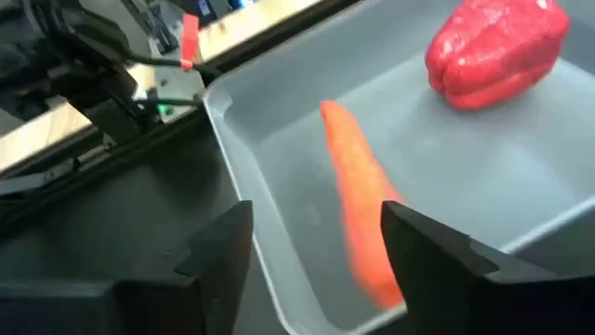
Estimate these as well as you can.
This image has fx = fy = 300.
Question: With respect to the glossy red toy pepper seen at (492, 51), does a rightward slide of the gripper in the camera image move it toward it or away from it?
Answer: toward it

Question: Suppose something hits the long orange toy carrot on the side next to the glossy red toy pepper seen at (492, 51). Does the long orange toy carrot move left or right in the image?
Answer: left

Question: If paint floods the photo upward from the bottom, does the glossy red toy pepper seen at (492, 51) stay clear of it longer than the long orange toy carrot?
Answer: yes

Question: In pixel coordinates with the origin at the top-left and y increasing downward, which has the larger y value: the long orange toy carrot or the glossy red toy pepper seen at (492, 51)?
Answer: the long orange toy carrot

